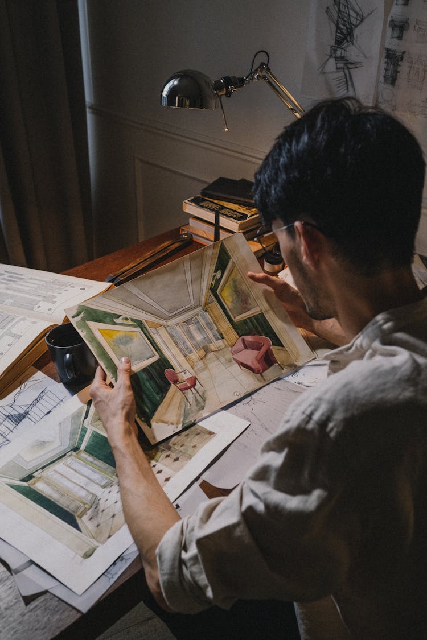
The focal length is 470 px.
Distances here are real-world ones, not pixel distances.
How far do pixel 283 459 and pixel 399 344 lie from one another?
187 millimetres

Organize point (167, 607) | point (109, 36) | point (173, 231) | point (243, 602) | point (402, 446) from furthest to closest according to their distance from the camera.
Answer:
point (109, 36) → point (173, 231) → point (243, 602) → point (167, 607) → point (402, 446)

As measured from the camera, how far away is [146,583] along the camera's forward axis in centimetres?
60

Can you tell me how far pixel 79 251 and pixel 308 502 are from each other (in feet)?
6.19

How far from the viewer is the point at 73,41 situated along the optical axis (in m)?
1.82

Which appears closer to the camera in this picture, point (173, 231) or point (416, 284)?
point (416, 284)

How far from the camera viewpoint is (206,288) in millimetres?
943

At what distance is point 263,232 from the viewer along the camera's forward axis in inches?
52.7

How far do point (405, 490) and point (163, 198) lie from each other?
1776 millimetres

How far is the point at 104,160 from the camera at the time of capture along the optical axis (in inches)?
88.9

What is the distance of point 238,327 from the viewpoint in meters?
0.93

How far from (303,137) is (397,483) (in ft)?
1.43

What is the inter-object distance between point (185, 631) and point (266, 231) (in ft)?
3.20

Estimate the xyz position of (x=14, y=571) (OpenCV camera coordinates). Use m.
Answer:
(-0.24, 0.30, 0.57)

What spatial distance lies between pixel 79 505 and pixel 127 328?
32 centimetres

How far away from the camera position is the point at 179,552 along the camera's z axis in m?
0.54

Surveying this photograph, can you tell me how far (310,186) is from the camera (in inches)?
23.7

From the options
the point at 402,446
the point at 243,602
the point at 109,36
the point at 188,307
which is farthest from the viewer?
the point at 109,36

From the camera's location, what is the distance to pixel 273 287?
1023mm

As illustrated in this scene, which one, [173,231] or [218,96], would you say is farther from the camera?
[173,231]

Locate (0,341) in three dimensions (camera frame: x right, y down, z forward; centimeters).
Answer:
(-41, 4, 91)

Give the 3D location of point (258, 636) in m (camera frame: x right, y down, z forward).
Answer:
(0.07, 0.48, 0.72)

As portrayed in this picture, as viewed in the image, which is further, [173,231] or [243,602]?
[173,231]
